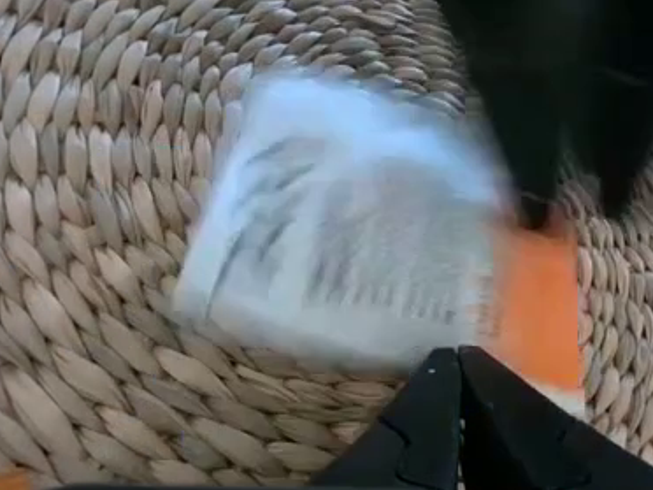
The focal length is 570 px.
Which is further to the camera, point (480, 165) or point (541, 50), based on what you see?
point (480, 165)

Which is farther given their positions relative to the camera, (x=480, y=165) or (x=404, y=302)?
(x=480, y=165)

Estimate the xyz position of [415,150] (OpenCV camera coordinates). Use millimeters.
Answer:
(20, -21, 128)

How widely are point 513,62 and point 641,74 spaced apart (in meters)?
0.033

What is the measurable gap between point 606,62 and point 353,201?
5.4cm

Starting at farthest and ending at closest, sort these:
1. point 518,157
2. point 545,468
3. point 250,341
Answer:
1. point 518,157
2. point 250,341
3. point 545,468

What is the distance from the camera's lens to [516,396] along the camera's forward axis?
0.254 ft

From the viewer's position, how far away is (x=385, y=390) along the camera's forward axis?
10.3cm

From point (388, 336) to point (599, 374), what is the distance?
0.054m

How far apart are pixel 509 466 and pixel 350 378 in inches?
1.69

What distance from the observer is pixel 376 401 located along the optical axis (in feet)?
0.332

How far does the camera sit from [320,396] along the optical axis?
99mm

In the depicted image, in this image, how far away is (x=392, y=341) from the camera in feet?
0.344

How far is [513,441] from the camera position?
6.5cm

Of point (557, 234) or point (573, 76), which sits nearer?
point (573, 76)

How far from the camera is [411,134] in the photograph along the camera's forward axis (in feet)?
0.423

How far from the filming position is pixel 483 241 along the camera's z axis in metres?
0.122

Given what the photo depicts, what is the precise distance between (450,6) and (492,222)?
1.84 inches

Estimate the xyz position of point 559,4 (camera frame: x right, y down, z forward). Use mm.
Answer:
(41, -42, 97)

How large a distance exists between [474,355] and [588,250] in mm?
60

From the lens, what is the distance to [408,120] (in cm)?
13.0

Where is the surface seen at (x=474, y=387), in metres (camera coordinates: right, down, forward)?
(0.022, 0.021, 0.082)

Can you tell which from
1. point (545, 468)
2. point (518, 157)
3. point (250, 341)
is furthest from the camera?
point (518, 157)
